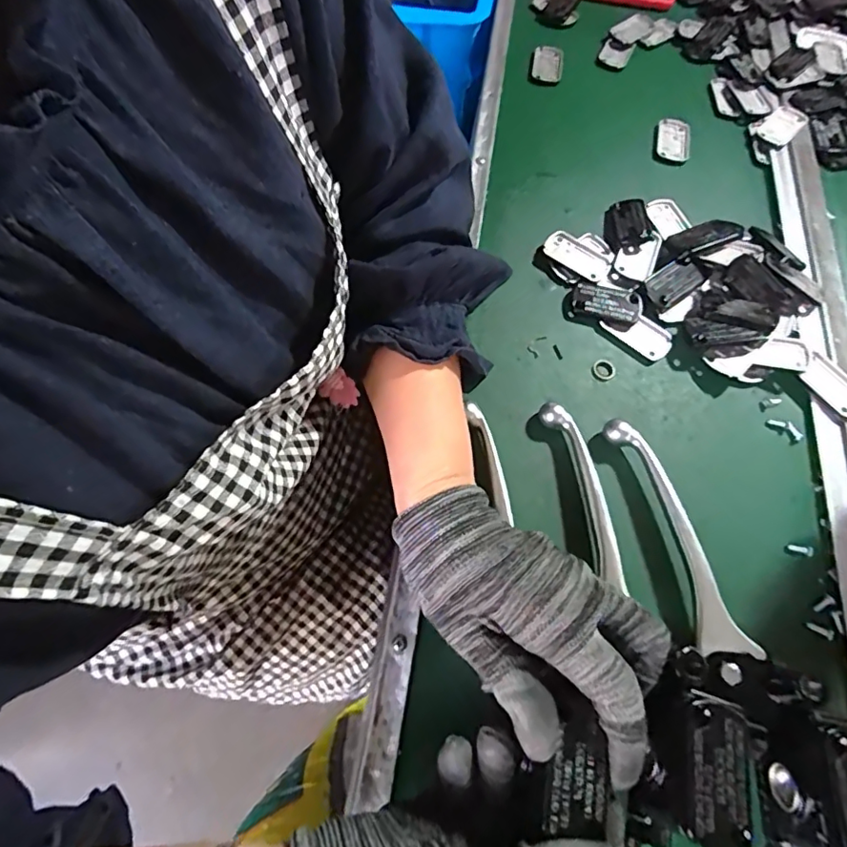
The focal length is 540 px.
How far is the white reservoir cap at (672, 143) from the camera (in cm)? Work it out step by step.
Opposite edges: (673, 118), (673, 163)
Actual size ≈ 4.2 cm
Size in the image = 163 - 118 = 45 px
Depth = focal length * actual size / size in the image = 540 * 4.2 / 45 = 50.4 cm
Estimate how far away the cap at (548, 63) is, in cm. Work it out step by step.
Opposite edges: (546, 45), (546, 85)
Actual size ≈ 4.0 cm
Size in the image = 85 - 45 = 40 px
Depth = focal length * actual size / size in the image = 540 * 4.0 / 40 = 54.0 cm
